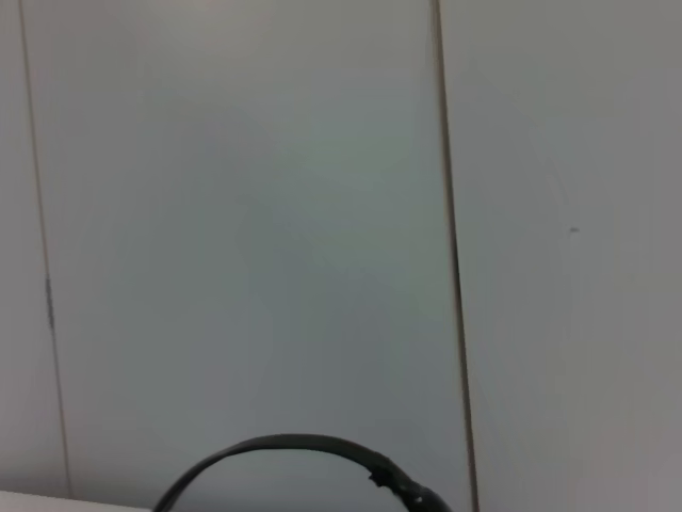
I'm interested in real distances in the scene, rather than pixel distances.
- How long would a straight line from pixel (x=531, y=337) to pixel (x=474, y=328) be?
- 1.5 inches.
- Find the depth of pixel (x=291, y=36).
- 18.9 inches.
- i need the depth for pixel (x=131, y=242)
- 22.0 inches.
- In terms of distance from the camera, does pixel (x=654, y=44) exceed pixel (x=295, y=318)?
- Nope.
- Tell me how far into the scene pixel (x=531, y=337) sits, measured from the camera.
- 16.8 inches.
